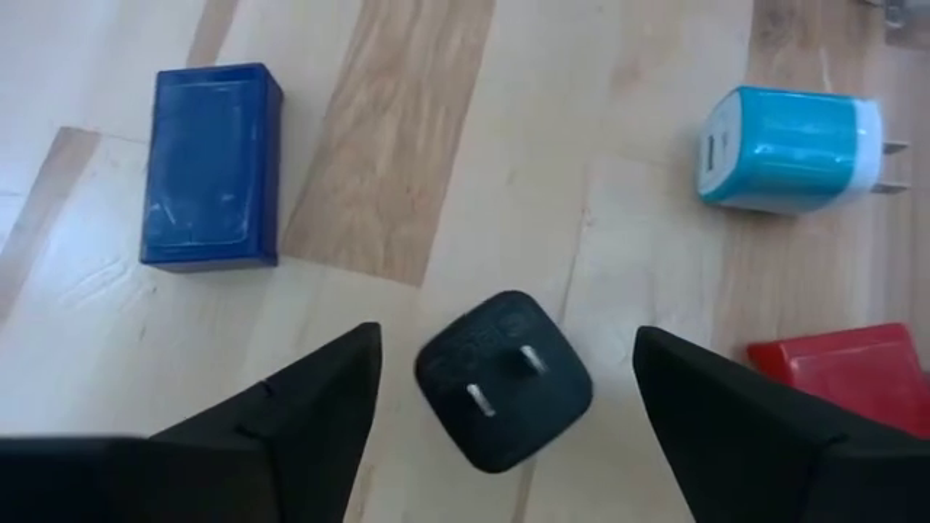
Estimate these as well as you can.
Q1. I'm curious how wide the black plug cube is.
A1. ~3.1 centimetres.

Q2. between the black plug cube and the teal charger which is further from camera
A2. The teal charger.

